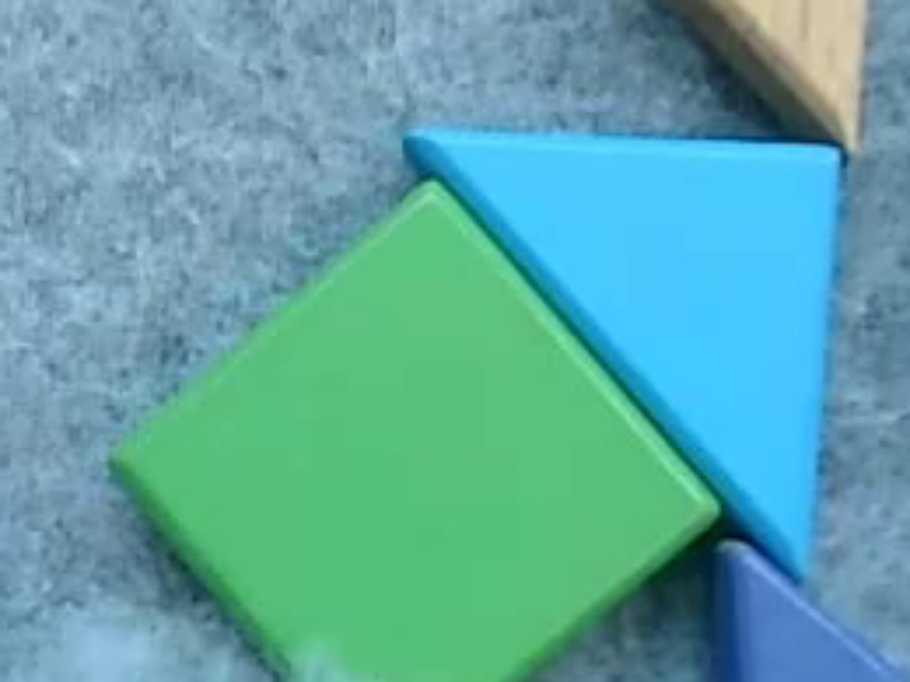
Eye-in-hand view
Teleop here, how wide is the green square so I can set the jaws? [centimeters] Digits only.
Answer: 3.4
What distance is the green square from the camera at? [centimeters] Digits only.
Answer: 12.1
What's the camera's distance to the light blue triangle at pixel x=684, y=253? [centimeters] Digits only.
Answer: 12.1
